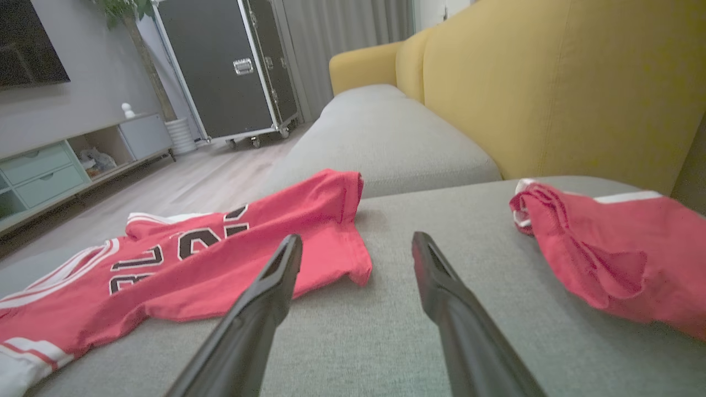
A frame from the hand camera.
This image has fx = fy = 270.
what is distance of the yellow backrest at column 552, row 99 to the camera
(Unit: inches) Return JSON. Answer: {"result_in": 17.8}
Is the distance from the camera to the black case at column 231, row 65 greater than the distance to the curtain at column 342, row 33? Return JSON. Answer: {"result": false}
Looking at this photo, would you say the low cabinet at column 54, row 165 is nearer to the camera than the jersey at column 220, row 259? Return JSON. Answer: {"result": false}
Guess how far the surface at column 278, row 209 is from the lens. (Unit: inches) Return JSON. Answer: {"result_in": 12.6}
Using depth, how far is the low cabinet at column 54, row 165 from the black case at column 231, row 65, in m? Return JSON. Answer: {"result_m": 1.426}
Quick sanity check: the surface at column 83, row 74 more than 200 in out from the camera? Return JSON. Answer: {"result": false}
